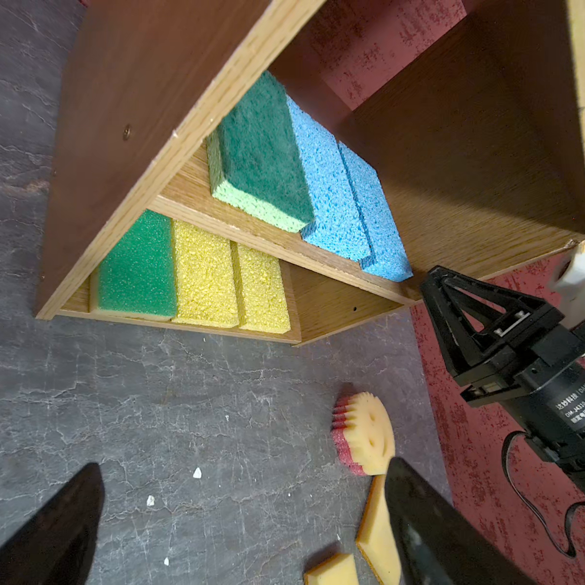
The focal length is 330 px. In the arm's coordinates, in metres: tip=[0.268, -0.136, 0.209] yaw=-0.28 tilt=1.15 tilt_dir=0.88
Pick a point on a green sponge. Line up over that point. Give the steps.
Green sponge: pixel (256, 171)
Where the gripper would land: (40, 492)
Offset right in the picture ~ 0.018 m
Offset up in the picture ~ 0.139 m
Picture right, in the arm's axes = (cos(yaw), sin(yaw)) = (cos(-0.28), sin(-0.28)) = (0.961, -0.276)
Picture up, in the arm's axes = (-sin(yaw), cos(yaw)) = (0.276, 0.961)
Move = offset right * picture right + offset up * picture up = 0.018 * (0.961, -0.276) + 0.139 * (0.276, 0.961) = (0.056, 0.129) m
Goal = tip + move = (0.268, -0.136) + (0.056, 0.129) = (0.324, -0.007) m
Distance to move = sqrt(0.056**2 + 0.129**2) = 0.141 m
Lined up before moving (within 0.02 m)? 0.141 >= 0.02, so no
